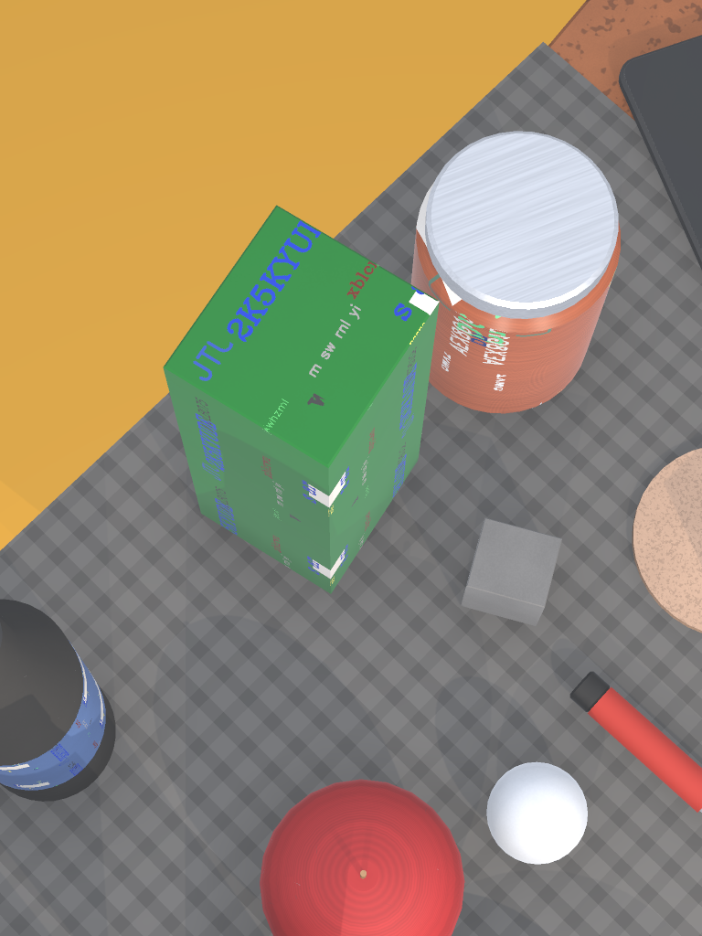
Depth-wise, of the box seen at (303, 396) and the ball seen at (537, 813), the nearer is the box.
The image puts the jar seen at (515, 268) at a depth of 31.1 inches.
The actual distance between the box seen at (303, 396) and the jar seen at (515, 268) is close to 5.3 inches.
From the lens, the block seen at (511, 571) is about 33.4 inches away.
